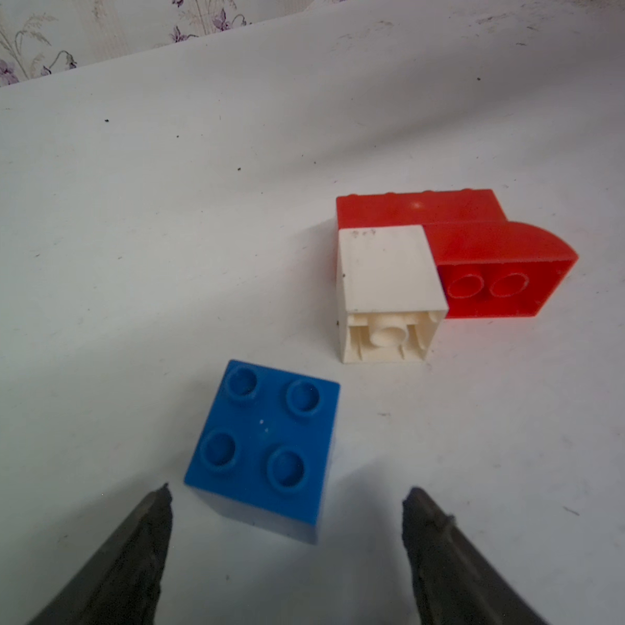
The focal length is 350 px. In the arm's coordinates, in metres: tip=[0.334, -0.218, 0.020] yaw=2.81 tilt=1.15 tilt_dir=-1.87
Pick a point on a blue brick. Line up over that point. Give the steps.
Blue brick: at (259, 459)
Where the gripper would land: (287, 506)
Error right in the picture ≈ -0.006 m
Error up in the picture ≈ 0.008 m
Picture right, in the arm's axes = (cos(yaw), sin(yaw)) = (cos(2.81), sin(2.81)) = (-0.946, 0.326)
Picture up, in the arm's axes = (-sin(yaw), cos(yaw)) = (-0.326, -0.946)
Move = error right × picture right + error up × picture up = -0.006 × (-0.946, 0.326) + 0.008 × (-0.326, -0.946) = (0.003, -0.010) m
New position = tip + move = (0.334, -0.218) + (0.003, -0.010) = (0.337, -0.228) m
Distance to move = √(0.003² + (-0.010)²) = 0.010 m
Lined up already (within 0.02 m)? 0.010 < 0.02, so yes
